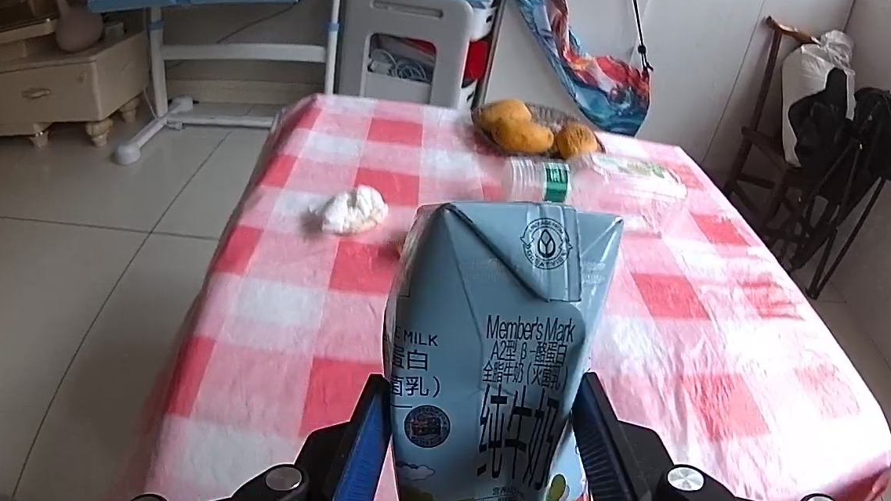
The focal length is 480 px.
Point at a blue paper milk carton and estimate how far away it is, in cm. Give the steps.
Location: (494, 406)
Opposite edges: (388, 410), (570, 430)
Apparent size = √((570 - 388)² + (430 - 410)²) = 183 px
Physical size ≈ 4.2 cm
Distance from the camera = focal length · physical size / apparent size = 480 · 4.2 / 183 = 11.0 cm
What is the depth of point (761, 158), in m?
1.41
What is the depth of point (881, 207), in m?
1.08
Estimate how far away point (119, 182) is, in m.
1.02
